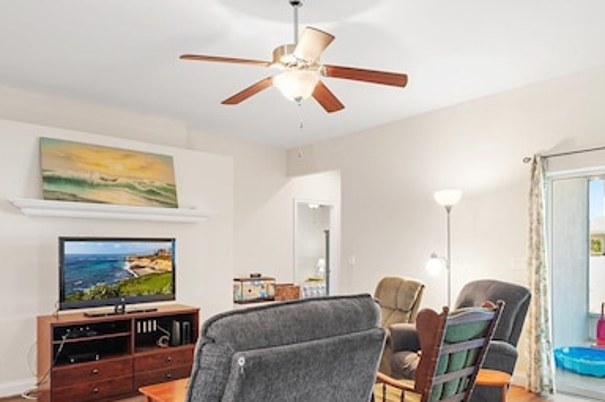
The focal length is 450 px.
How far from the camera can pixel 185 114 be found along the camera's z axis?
5.49 metres

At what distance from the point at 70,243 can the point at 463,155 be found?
392cm

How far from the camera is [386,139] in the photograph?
5.64 metres

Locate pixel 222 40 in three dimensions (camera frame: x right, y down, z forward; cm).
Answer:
(-56, -117, 354)

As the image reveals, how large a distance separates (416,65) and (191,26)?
1.79 metres

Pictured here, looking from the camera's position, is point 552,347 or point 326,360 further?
point 552,347

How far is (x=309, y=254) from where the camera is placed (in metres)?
8.97

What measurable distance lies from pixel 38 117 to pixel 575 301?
5633 mm

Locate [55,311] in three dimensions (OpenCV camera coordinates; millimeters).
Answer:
(-2310, 1068, 4543)

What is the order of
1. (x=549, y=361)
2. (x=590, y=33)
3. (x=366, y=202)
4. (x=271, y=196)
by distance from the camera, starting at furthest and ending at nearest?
(x=271, y=196), (x=366, y=202), (x=549, y=361), (x=590, y=33)

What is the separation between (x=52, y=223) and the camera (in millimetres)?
4683

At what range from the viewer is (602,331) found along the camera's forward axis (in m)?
3.90

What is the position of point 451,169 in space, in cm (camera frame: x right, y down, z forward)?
(165, -34, 482)

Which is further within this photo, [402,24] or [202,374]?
[402,24]

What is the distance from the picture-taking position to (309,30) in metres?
2.37

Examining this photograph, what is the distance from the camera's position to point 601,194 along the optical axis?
152 inches

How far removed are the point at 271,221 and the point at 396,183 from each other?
2.21m

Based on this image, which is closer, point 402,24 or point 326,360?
point 326,360

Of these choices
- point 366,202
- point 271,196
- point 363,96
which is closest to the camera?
point 363,96

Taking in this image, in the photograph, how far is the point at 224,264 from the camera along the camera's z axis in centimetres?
570

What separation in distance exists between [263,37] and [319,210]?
5.92 meters

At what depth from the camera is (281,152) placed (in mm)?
7097

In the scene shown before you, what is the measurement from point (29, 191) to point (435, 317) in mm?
4078
